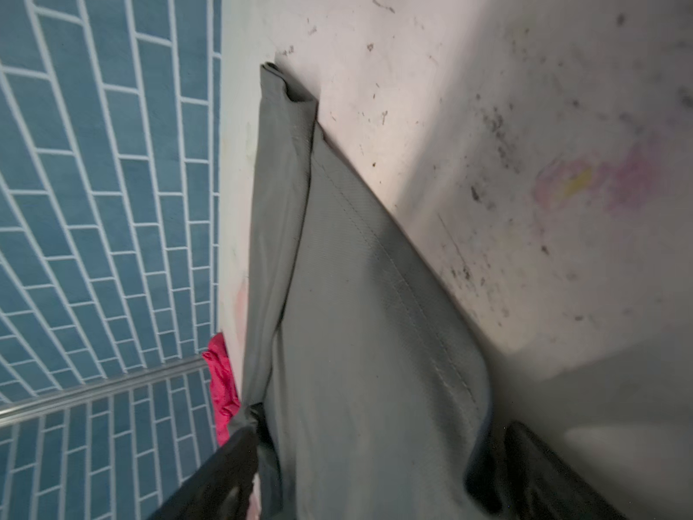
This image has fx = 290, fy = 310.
Input: Compute the depth of the point at <360, 312> in camera coordinates. Roughly is fine.
Output: Estimated at 17 centimeters.
Input: Length of the straight line joining the point at <70, 78> and the point at <306, 277>? Roughly is fine.
Output: Around 41 centimeters, point to point.
Input: Work out how far the point at <70, 78> is from the camera's viewpoint. Roughly is fine.
Output: It's 40 centimeters away.
